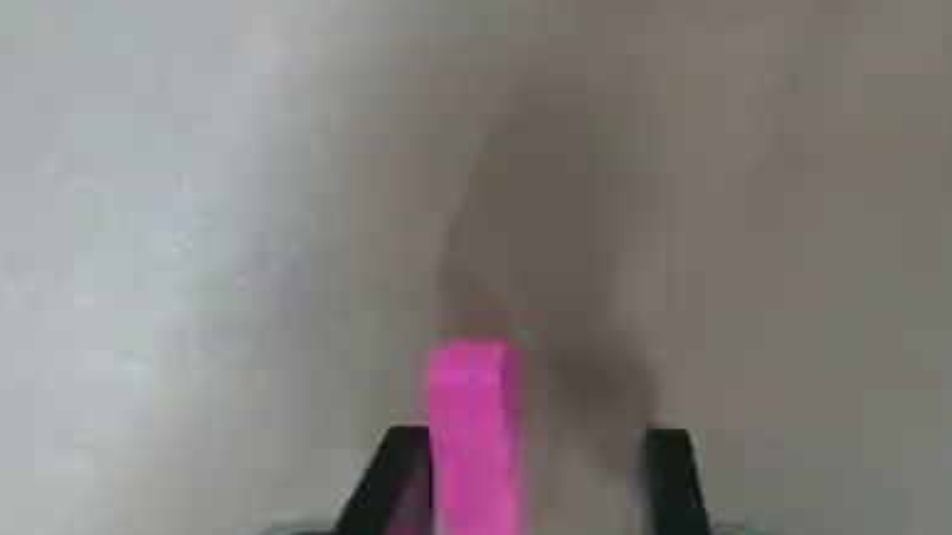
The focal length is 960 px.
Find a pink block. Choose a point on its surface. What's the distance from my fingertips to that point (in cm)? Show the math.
Where the fingertips would meet: pixel (540, 476), depth ≈ 15.6 cm
Pink block: pixel (474, 435), depth ≈ 14.6 cm
Ahead = object depth - fingertip depth = 14.6 - 15.6 = -1.0 cm
Right of the fingertips ≈ -0.9 cm
Down from the fingertips ≈ -1.0 cm
Total distance = √(ahead² + right² + down²) = √((-1.0)² + (-0.9)² + (-1.0)²) = 1.7 cm
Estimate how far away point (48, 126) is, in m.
0.160
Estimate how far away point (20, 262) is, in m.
0.165
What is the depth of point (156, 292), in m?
0.164
